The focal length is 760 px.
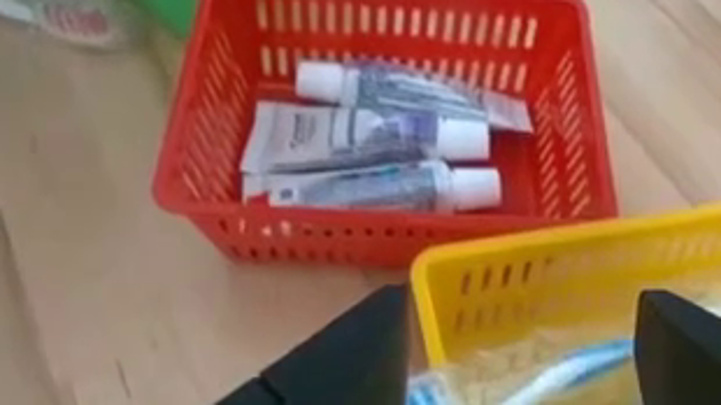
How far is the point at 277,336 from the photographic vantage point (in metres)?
0.285

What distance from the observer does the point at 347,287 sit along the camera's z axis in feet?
0.967

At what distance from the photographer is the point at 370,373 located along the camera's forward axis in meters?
0.077

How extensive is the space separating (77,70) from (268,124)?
92 millimetres

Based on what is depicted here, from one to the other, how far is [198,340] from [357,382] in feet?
0.721

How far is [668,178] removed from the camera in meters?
0.322

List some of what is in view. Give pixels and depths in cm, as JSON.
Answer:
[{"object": "red bin", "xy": [394, 112], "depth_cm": 30.4}, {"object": "yellow bin", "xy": [684, 250], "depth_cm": 25.4}]

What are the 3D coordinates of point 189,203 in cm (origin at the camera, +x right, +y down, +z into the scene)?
(-5.3, 0.0, 25.0)

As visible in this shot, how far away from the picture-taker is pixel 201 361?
0.918 ft

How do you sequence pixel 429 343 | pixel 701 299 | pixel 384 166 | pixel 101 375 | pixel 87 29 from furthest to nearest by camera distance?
pixel 87 29 > pixel 384 166 > pixel 101 375 > pixel 701 299 > pixel 429 343

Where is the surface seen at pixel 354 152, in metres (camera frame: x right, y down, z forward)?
(-0.001, -0.020, 0.302)

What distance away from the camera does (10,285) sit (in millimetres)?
296

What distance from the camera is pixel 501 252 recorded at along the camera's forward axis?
0.237m

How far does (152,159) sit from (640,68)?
0.752ft

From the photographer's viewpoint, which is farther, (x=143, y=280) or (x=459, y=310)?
(x=143, y=280)

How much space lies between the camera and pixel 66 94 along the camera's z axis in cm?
34.4

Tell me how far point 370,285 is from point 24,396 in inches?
4.85

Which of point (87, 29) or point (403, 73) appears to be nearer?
point (403, 73)
